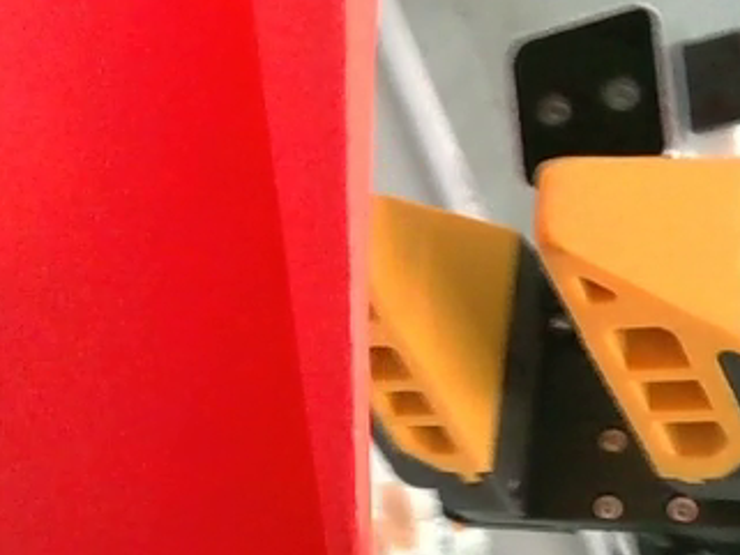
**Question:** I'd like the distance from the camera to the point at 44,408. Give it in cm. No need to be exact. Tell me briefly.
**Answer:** Estimated at 11 cm.

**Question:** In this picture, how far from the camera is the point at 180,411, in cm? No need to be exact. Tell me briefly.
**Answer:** About 11 cm.

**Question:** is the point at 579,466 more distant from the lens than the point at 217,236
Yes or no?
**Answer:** Yes

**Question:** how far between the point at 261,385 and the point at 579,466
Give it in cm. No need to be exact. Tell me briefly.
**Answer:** About 11 cm.

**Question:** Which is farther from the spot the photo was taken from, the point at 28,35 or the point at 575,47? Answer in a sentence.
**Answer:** The point at 575,47 lies farther out.

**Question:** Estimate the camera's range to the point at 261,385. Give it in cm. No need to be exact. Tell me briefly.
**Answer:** 11 cm or so.

